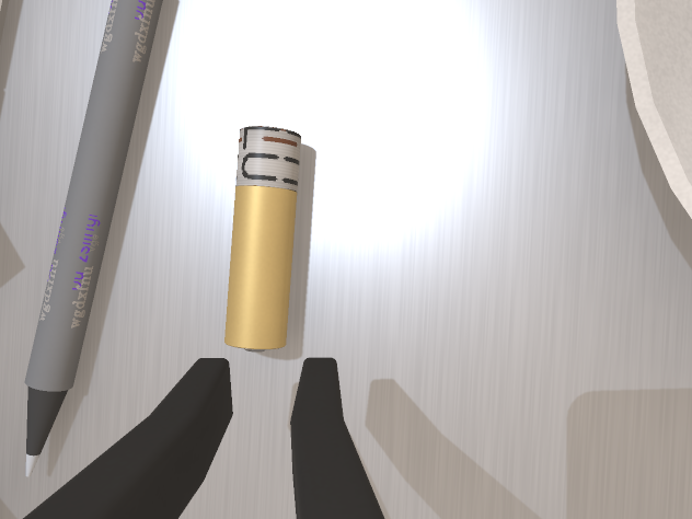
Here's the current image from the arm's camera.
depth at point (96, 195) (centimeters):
14.0
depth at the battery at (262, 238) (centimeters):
12.5
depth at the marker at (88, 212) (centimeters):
14.0
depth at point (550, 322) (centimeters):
12.4
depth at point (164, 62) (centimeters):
14.7
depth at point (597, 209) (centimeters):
12.2
